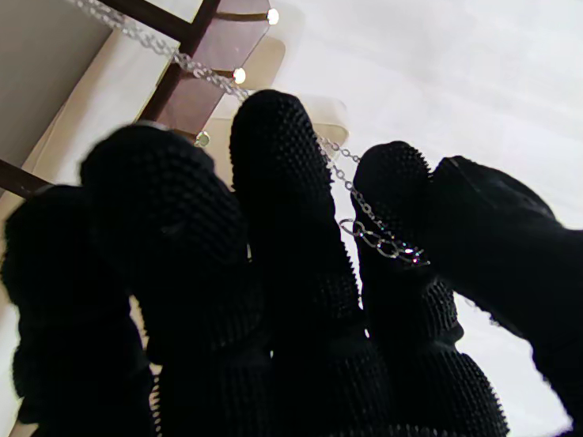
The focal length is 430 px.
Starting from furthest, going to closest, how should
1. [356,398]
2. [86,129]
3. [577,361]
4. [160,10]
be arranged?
[86,129]
[160,10]
[356,398]
[577,361]

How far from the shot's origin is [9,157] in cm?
42.5

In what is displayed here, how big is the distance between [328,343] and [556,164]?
479 millimetres

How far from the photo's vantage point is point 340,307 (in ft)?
0.298

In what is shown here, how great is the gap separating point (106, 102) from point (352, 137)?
0.262 m

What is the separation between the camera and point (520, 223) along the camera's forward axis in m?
0.070

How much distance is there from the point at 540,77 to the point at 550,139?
7.6 cm

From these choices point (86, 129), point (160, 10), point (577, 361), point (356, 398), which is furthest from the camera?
point (86, 129)

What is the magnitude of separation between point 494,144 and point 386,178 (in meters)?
0.433

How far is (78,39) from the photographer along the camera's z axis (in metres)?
0.436

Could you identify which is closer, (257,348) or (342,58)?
(257,348)

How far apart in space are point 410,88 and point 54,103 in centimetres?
37.9

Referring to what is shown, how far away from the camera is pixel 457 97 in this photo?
475 millimetres

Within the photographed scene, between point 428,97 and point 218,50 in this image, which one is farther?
point 428,97

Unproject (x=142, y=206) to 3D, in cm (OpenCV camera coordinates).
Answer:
(-2.1, -0.2, 6.4)

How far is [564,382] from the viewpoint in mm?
62

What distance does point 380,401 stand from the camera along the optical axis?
0.087 meters

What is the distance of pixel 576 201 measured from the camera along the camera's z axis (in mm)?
458

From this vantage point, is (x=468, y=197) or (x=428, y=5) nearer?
(x=468, y=197)

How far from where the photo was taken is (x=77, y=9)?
1.350 feet

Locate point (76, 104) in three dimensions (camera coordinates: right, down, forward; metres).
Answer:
(-0.225, -0.120, 0.459)

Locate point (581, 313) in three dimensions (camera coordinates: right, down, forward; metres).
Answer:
(0.041, 0.013, 0.059)

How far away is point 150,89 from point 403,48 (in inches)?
11.21
